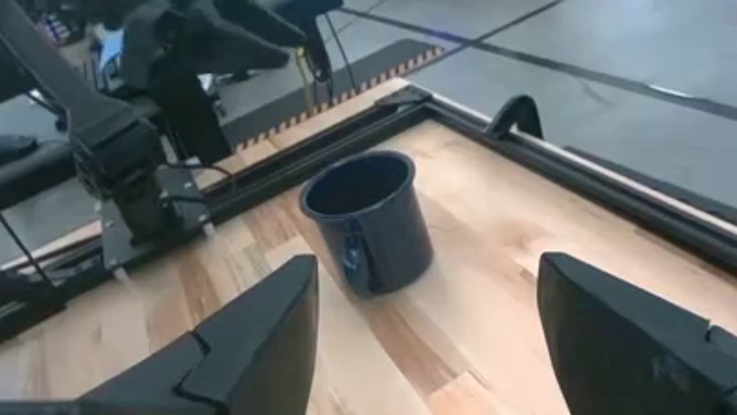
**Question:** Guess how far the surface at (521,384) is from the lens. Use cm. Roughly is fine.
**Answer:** I'd estimate 40 centimeters.

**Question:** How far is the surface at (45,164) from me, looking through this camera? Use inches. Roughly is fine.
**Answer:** 37 inches, roughly.

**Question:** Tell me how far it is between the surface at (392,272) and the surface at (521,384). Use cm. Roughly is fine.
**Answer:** Straight line: 15 centimeters.

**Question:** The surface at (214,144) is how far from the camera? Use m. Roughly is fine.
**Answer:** Somewhere near 1.03 meters.

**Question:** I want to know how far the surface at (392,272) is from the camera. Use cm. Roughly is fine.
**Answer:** The depth is 50 centimeters.

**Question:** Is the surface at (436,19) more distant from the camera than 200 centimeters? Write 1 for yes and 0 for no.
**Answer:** 1

